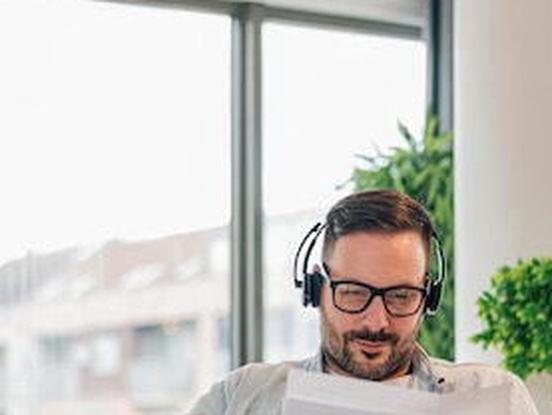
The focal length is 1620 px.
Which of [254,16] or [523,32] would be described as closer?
[523,32]

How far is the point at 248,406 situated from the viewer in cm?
288

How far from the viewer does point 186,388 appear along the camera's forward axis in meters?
5.84

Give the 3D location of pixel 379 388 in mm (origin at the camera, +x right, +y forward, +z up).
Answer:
(137, 2140, -238)

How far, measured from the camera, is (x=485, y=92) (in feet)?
15.7

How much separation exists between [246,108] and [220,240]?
491mm

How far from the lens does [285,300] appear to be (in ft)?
19.8

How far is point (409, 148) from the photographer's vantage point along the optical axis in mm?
6282

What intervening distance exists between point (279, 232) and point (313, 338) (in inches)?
16.3

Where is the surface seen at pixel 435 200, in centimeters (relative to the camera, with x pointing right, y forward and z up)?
(57, 582, 3)

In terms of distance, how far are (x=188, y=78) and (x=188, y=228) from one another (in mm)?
544

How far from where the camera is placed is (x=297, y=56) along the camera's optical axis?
20.1ft

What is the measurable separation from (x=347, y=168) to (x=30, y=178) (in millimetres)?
1289

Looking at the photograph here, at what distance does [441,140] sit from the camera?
5.86 metres

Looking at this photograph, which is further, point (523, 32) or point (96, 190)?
point (96, 190)

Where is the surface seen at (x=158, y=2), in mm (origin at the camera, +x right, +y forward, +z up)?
(-420, 5818, 730)

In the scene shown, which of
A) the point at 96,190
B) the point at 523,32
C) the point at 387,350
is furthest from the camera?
the point at 96,190

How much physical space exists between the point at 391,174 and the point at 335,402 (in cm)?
383

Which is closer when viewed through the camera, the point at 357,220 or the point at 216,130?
the point at 357,220

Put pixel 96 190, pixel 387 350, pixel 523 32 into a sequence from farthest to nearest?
pixel 96 190, pixel 523 32, pixel 387 350

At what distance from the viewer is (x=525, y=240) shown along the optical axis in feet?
15.4

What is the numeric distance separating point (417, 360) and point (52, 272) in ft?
9.41

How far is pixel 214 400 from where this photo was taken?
2.95 metres
